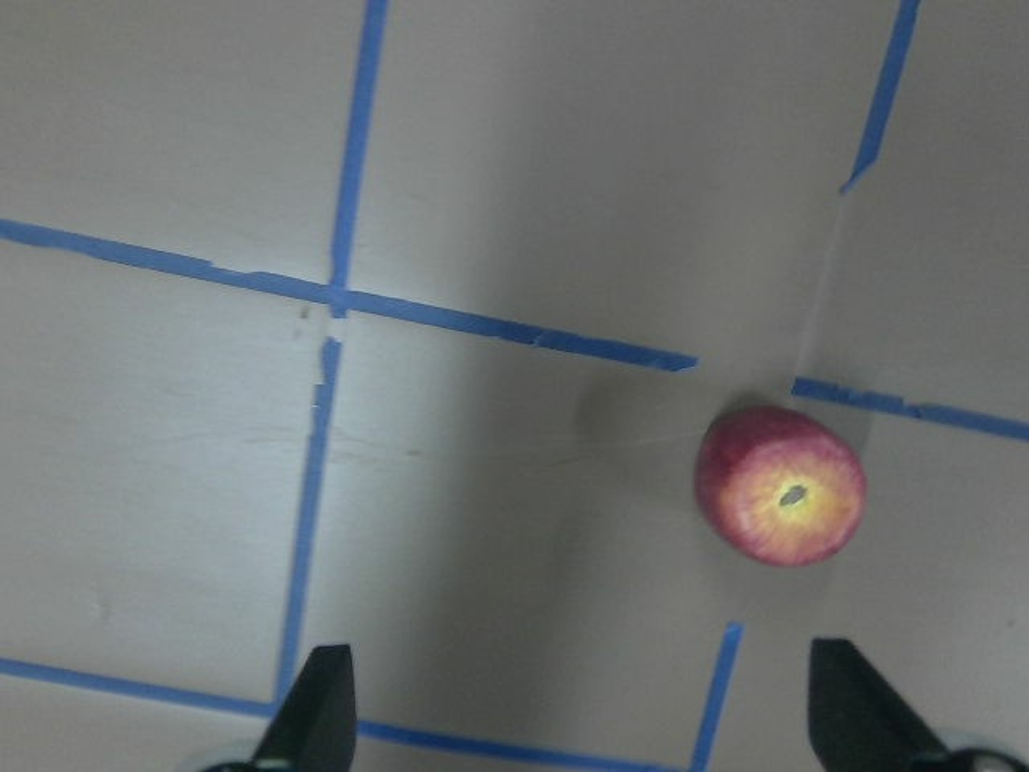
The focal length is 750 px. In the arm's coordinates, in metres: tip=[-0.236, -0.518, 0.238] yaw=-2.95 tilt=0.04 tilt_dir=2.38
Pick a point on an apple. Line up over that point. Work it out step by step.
Apple: at (777, 481)
Spot straight below the gripper: (535, 435)
Gap right in the image: about 0.105 m
Gap up in the image: about -0.011 m
Image right, in the arm's axes = (cos(yaw), sin(yaw)) = (cos(-2.95), sin(-2.95)) = (-0.982, -0.190)
Image up, in the arm's axes = (-sin(yaw), cos(yaw)) = (0.190, -0.982)
Move = gap right * image right + gap up * image up = 0.105 * (-0.982, -0.190) + (-0.011) * (0.190, -0.982) = (-0.105, -0.009) m
Target = tip + move = (-0.236, -0.518) + (-0.105, -0.009) = (-0.341, -0.527) m
Distance to move = sqrt((-0.105)^2 + (-0.009)^2) = 0.105 m
Already lined up (within 0.02 m)? 0.105 >= 0.02, so no
